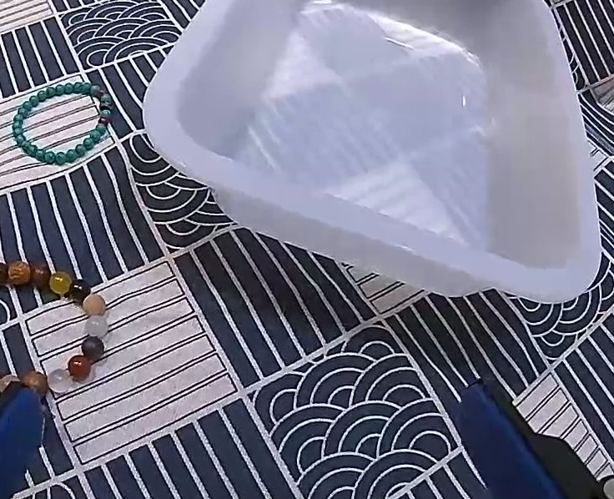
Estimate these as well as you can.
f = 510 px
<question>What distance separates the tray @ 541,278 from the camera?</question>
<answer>19.5 cm.</answer>
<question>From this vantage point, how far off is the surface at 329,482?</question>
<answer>20.1 cm.</answer>
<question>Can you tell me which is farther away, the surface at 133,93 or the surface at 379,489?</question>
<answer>The surface at 133,93.</answer>
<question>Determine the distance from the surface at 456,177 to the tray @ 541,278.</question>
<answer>12.4 cm.</answer>
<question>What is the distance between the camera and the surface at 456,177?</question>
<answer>30.5 cm.</answer>
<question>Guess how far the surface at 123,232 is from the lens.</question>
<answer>23.8 cm.</answer>
